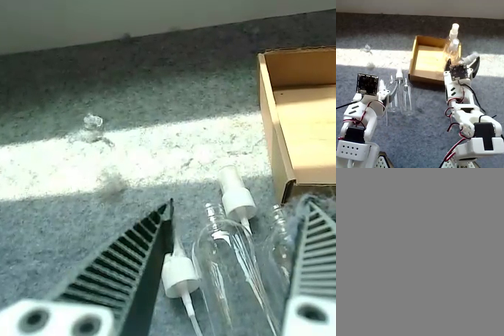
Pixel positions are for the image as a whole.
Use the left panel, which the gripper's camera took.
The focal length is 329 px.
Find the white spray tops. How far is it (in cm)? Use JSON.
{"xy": [238, 195], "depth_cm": 23.7}
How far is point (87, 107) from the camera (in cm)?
34.4
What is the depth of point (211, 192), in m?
0.264
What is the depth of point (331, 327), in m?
0.070
